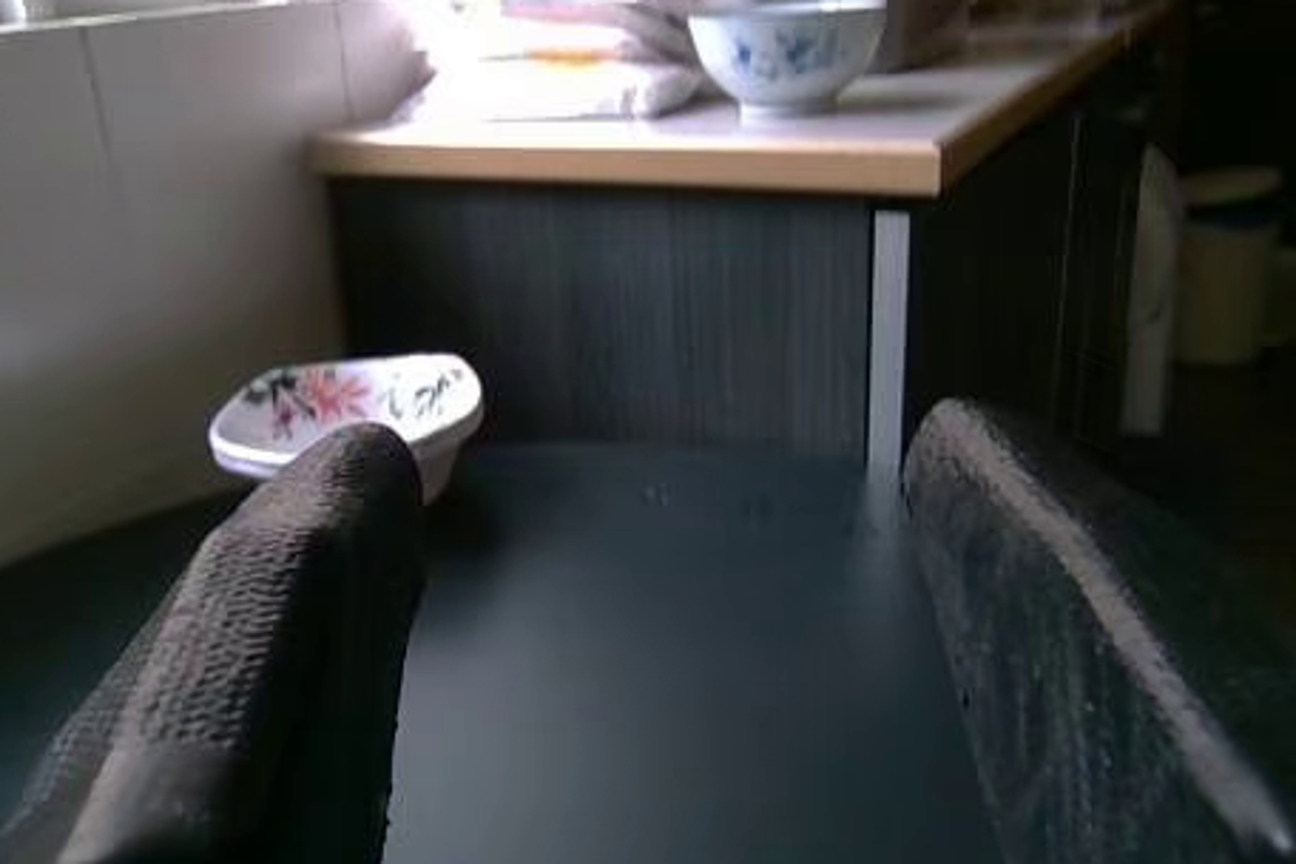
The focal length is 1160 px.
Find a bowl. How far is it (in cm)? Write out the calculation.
Pixel: (785, 58)
Edges: (703, 64), (873, 53)
Apparent size = √((873 - 703)² + (64 - 53)²) = 170 px
True size ≈ 9.7 cm
Distance from the camera = focal length · true size / apparent size = 1160 · 9.7 / 170 = 66.2 cm
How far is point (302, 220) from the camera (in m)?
0.78
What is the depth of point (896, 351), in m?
0.59
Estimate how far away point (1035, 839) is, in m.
0.08
